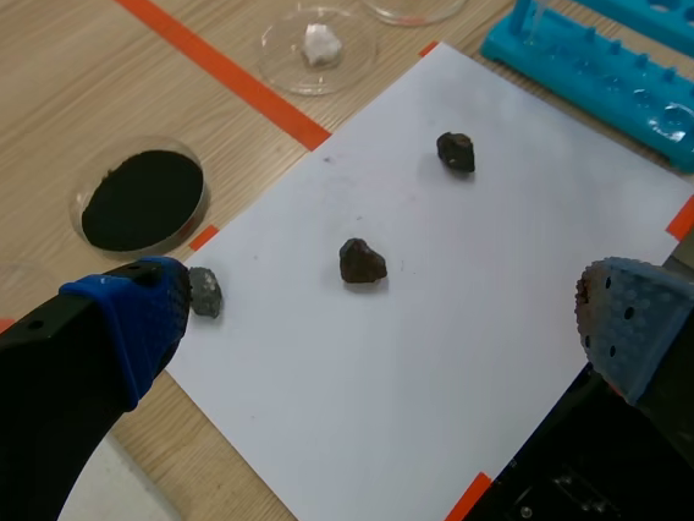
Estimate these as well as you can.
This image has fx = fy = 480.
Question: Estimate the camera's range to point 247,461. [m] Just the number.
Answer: 0.239

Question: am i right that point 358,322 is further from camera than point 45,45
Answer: no

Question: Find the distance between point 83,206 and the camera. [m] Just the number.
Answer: 0.314

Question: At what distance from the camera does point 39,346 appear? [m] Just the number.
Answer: 0.068

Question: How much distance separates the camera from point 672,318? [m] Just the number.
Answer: 0.081

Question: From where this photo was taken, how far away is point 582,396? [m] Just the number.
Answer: 0.248

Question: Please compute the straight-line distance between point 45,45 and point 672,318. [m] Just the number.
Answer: 0.465

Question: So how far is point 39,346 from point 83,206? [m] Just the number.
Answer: 0.282

